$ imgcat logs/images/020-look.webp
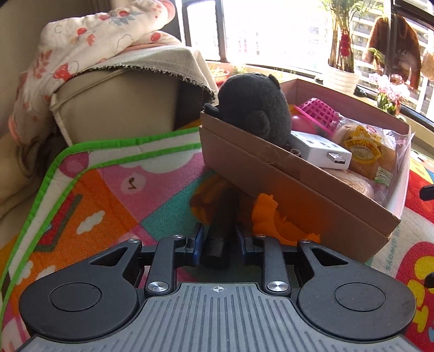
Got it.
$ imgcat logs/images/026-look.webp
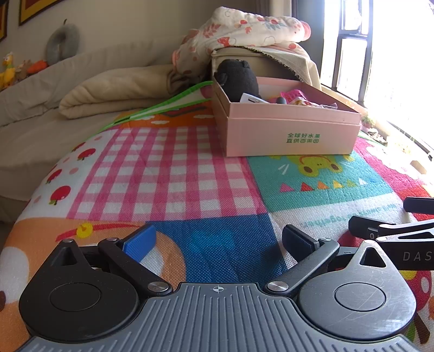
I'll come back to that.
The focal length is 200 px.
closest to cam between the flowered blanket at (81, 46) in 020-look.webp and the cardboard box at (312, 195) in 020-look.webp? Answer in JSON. {"answer": "cardboard box"}
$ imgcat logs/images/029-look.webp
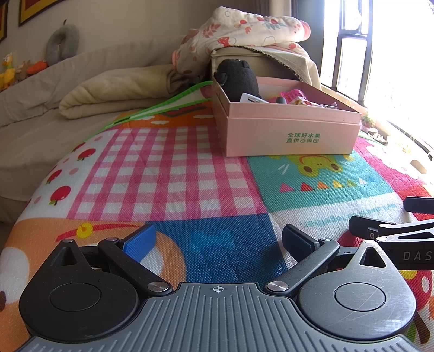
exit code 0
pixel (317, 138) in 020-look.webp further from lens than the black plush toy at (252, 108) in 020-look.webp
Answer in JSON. {"answer": true}
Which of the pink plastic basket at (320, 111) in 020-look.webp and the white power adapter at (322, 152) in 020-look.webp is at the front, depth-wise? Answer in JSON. {"answer": "white power adapter"}
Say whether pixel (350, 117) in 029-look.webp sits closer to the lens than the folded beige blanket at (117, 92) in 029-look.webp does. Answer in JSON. {"answer": true}
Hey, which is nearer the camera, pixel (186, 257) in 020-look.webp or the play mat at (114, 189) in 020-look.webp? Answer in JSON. {"answer": "pixel (186, 257) in 020-look.webp"}
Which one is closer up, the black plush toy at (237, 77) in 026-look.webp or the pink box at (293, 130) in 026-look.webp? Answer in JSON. {"answer": "pink box"}
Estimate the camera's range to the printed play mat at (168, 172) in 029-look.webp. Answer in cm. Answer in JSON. {"answer_cm": 21.8}
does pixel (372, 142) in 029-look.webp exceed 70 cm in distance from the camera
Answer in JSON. {"answer": false}
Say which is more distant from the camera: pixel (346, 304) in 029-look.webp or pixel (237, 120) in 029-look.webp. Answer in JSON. {"answer": "pixel (237, 120) in 029-look.webp"}
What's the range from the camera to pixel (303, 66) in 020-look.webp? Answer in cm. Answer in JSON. {"answer_cm": 183.3}
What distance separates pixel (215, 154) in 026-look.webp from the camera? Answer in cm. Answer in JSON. {"answer_cm": 25.1}
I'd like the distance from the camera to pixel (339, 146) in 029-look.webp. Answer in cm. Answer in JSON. {"answer_cm": 25.0}
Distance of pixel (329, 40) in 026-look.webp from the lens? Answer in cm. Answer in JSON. {"answer_cm": 236.4}
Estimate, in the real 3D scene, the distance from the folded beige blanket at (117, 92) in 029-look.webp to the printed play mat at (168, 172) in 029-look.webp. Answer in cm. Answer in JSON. {"answer_cm": 50.3}
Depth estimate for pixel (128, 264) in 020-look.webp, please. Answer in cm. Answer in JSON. {"answer_cm": 7.1}
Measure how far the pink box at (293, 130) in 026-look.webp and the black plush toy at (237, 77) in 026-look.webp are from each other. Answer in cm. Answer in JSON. {"answer_cm": 13.9}
